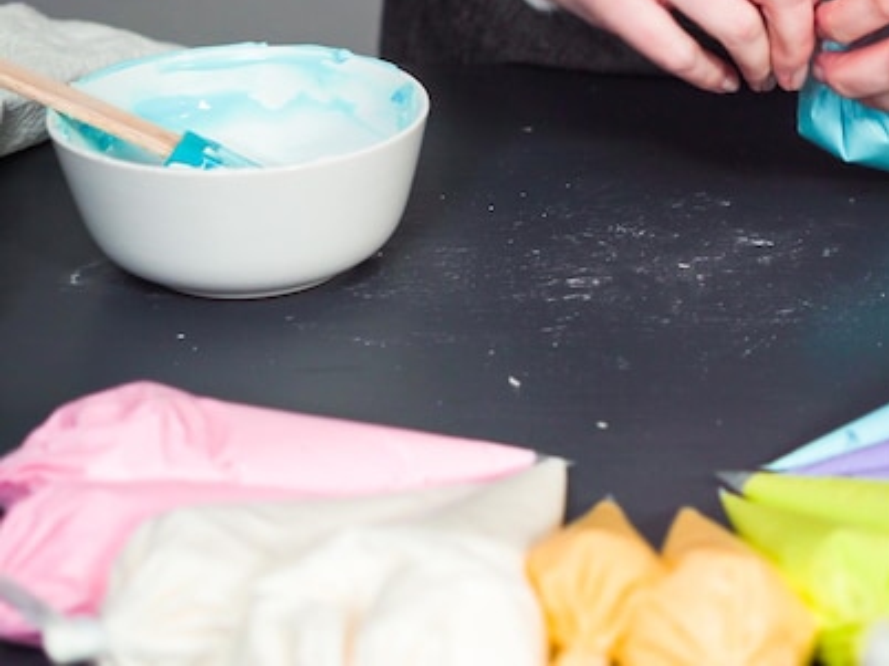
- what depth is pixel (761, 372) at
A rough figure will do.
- 4 feet, roughly.
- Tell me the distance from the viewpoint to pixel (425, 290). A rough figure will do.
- 4 feet.
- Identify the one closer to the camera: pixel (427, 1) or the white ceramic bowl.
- The white ceramic bowl is nearer.
